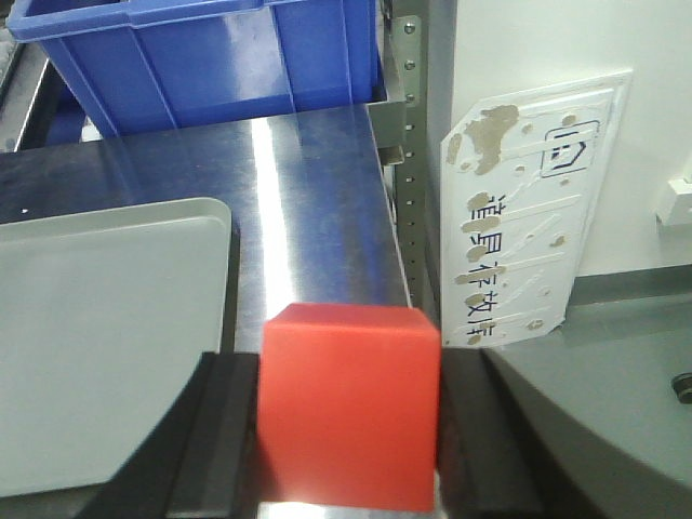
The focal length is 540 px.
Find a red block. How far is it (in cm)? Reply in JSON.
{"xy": [349, 372], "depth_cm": 9.7}
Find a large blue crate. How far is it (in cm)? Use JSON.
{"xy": [147, 65], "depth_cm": 53.3}
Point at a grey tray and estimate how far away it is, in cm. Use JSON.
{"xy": [114, 292], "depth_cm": 42.5}
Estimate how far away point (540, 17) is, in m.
0.757
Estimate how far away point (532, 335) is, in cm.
122.6
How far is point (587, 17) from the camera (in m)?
0.769
